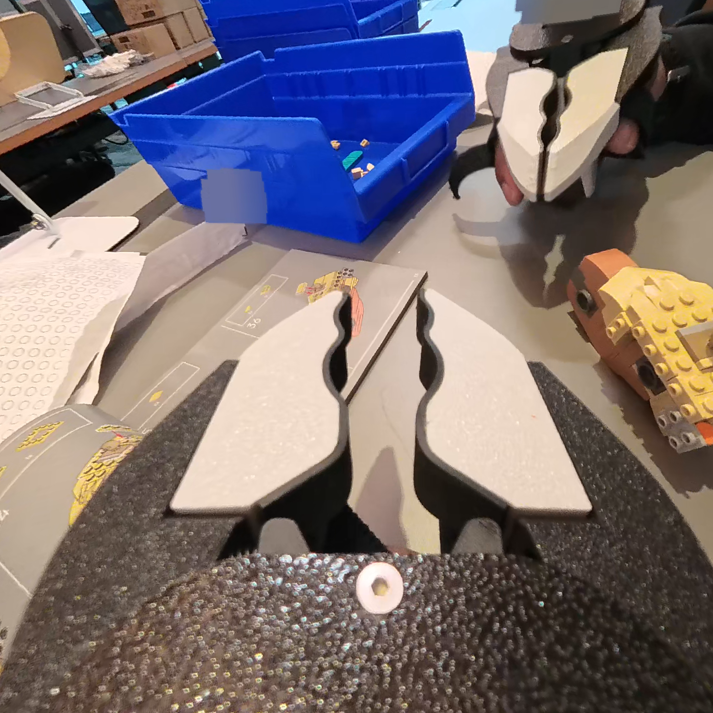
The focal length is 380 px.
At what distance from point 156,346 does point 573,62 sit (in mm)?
327

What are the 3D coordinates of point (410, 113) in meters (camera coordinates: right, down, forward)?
(0.061, -0.268, 0.394)

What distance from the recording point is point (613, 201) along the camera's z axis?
275 millimetres

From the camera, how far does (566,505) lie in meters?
0.062

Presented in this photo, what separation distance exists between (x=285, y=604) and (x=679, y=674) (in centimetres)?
4.5

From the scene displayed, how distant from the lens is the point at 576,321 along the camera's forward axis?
21.3 centimetres

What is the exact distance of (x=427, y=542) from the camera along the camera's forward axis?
0.536ft

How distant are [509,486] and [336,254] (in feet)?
0.902

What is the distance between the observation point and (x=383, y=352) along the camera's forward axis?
23.4cm

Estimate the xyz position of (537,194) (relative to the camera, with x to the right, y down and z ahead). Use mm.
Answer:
(94, -85, 184)

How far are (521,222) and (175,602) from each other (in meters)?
0.309

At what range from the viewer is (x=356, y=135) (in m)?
0.453

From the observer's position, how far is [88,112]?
1480mm

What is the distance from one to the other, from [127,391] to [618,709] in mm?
286

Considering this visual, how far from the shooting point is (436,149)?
329mm

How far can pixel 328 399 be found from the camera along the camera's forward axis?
84mm

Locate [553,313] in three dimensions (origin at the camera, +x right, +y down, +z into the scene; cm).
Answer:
(12.0, -2.8, 22.1)
